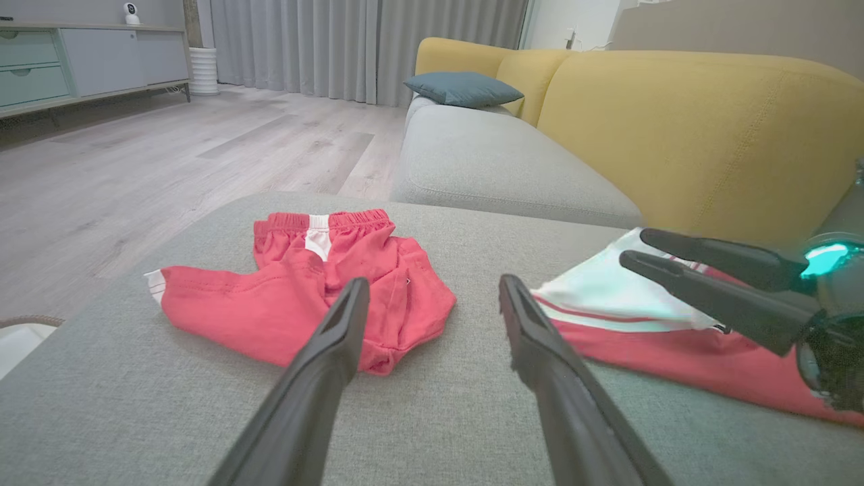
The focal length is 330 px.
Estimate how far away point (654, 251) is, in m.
0.211
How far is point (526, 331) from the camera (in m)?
0.079
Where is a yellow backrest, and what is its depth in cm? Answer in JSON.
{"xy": [675, 121], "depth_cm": 70.8}
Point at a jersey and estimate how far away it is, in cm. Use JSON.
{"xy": [675, 358], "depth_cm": 24.9}
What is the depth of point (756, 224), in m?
0.623
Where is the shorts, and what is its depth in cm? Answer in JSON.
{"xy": [296, 304], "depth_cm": 21.9}
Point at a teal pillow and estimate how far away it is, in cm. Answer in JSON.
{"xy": [463, 88], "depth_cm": 160.5}
